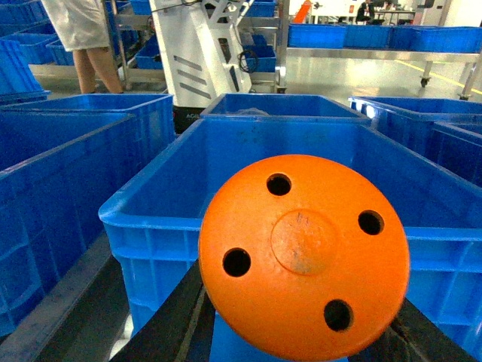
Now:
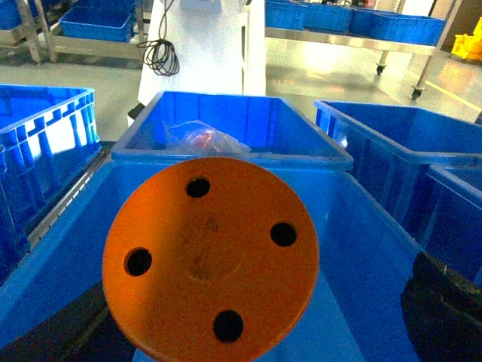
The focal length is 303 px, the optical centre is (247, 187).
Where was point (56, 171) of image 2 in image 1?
[151, 147]
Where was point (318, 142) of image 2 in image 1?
[347, 114]
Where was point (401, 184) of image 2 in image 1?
[414, 140]
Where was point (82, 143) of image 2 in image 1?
[165, 132]
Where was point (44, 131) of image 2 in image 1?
[148, 115]
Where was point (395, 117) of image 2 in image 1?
[424, 107]
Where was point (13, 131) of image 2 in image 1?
[134, 110]
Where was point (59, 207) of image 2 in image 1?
hidden
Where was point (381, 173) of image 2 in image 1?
[400, 136]
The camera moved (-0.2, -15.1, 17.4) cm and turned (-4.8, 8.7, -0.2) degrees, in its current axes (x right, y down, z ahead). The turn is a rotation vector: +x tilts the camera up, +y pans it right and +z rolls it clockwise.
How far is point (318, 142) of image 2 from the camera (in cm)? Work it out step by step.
Same point in image 1: (347, 114)
Lens distortion: small
With the camera's turn undone = (347, 114) rotated by (4.8, -8.7, 0.2) degrees = (300, 90)
Parallax in y = 90 - 142 = -52 px
Pixels from centre = 90 - 187 = -97 px
Depth = (focal length * move down - pixels from centre * move ahead) / parallax = (303 * (-15.1) - (-97) * 17.4) / (-52) = (-4575.3 - (-1687.8)) / (-52) = -2887.5 / (-52) = 55.5 cm
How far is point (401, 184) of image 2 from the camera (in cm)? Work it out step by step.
Same point in image 1: (414, 140)
Lens distortion: small
With the camera's turn undone = (414, 140) rotated by (4.8, -8.7, 0.2) degrees = (361, 118)
Parallax in y = 118 - 184 = -66 px
Pixels from centre = 118 - 187 = -69 px
Depth = (focal length * move down - pixels from centre * move ahead) / parallax = (303 * (-15.1) - (-69) * 17.4) / (-66) = (-4575.3 - (-1200.6)) / (-66) = -3374.7 / (-66) = 51.1 cm
